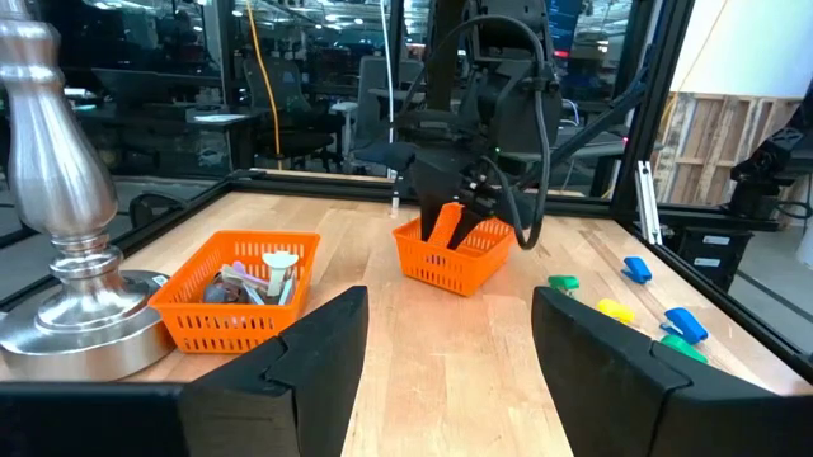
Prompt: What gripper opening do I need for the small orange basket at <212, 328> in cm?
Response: 12.0 cm

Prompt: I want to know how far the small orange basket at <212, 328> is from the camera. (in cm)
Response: 33.2 cm

